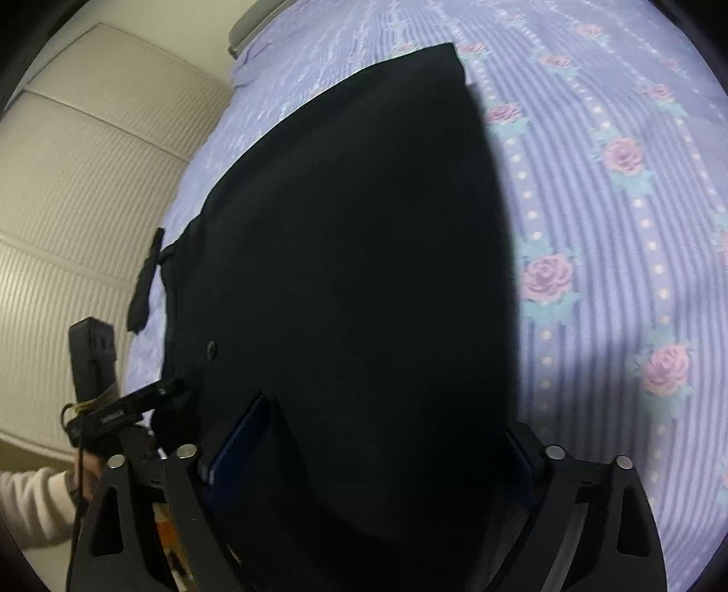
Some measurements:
Based on this photo, what's the distance between the surface at (154, 154) and the surface at (549, 237)? (Unit: centimetres) Just the number.
195.5
Based on this photo, what's the distance between the surface at (538, 135) and the surface at (141, 220)? (Unit: centimetres) Just the number.
171.6
Based on this photo, what's the distance between the surface at (555, 301) and the surface at (487, 89)? (Unit: centimetres) Just the number.
17.6
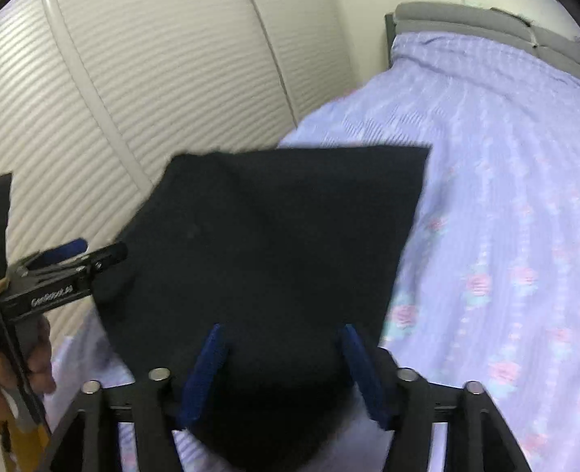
Based on this photo, what's the distance between the surface at (267, 128) and the surface at (308, 456)? (Unit: centimetres) Just the number.
130.2
Based on this photo, what's the distance between the surface at (338, 77) and the surface at (165, 86)? (Unit: centimetres) Just the number.
130.6
Based on this photo, what's the distance between the surface at (101, 189) and the surface at (351, 191)? (Unit: centimetres) Just the number.
81.4
